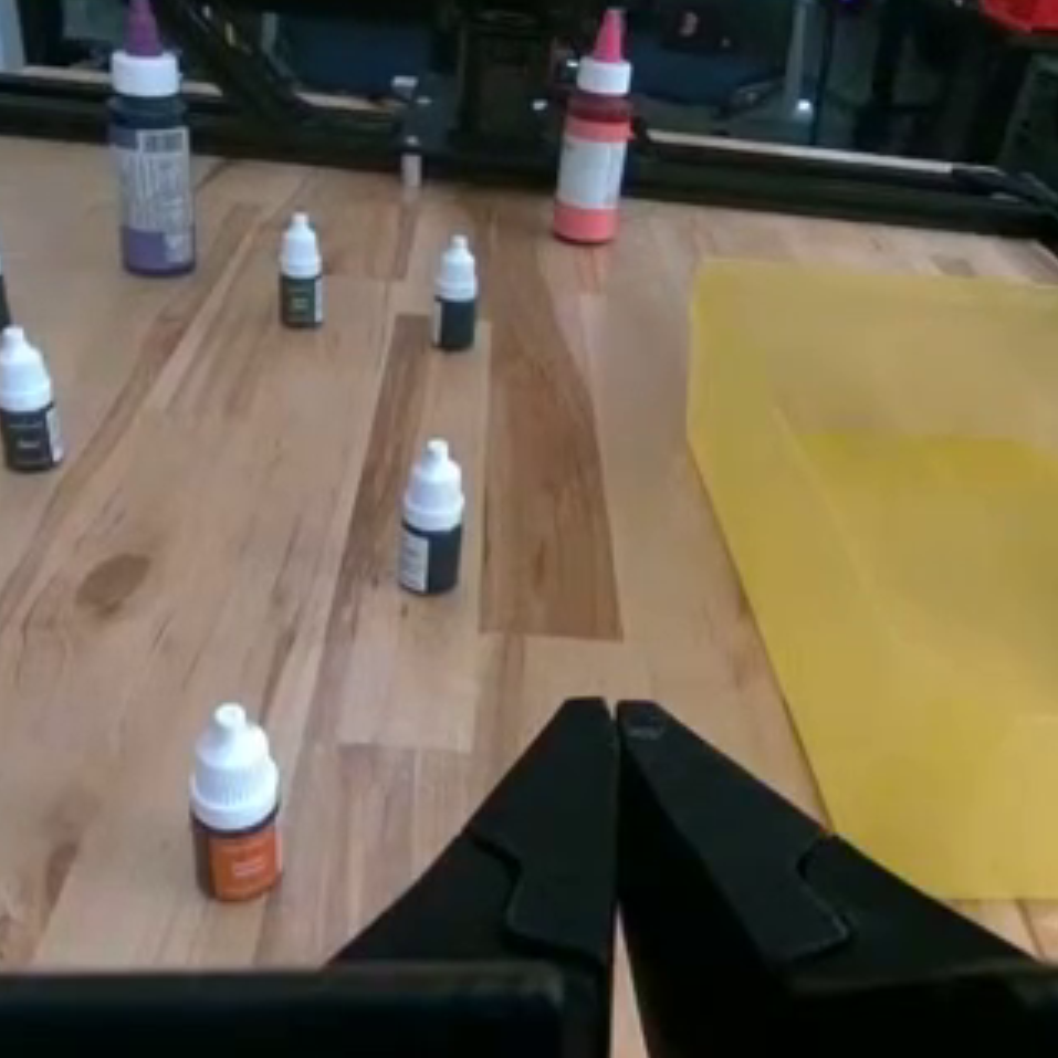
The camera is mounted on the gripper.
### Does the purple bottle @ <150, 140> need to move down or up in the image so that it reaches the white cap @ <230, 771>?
down

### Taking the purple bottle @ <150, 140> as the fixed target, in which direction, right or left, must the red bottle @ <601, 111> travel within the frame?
left

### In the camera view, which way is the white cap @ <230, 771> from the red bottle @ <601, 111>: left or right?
left

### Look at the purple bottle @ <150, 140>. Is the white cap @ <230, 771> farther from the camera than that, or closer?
closer

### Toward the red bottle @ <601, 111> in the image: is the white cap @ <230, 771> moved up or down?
up

